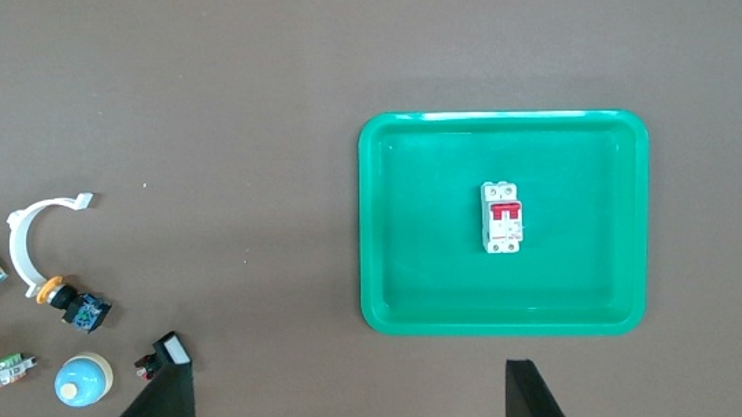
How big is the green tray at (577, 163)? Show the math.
Actual size ≈ 33.3 cm
Opposite edges: (360, 222), (647, 222)
Size in pixels = 647 − 360 = 287 px
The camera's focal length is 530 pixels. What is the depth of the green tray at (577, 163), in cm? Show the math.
Distance = focal length × actual size / size in pixels = 530 × 33.3 / 287 = 61.5 cm
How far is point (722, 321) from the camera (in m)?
0.63
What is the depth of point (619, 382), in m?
0.65
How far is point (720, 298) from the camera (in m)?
0.63
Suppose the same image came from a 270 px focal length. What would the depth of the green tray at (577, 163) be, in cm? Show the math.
Distance = focal length × actual size / size in pixels = 270 × 33.3 / 287 = 31.3 cm
